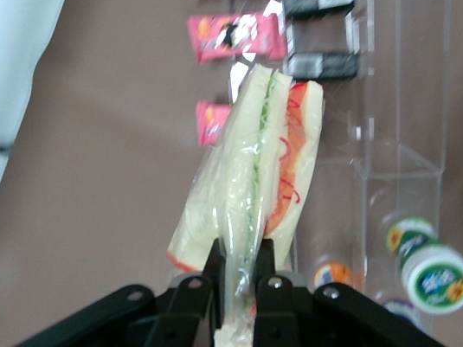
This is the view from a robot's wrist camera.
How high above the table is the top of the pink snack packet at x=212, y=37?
68 mm

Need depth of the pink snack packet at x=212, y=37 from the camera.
420 mm

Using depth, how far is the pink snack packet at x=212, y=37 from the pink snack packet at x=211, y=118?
104 mm

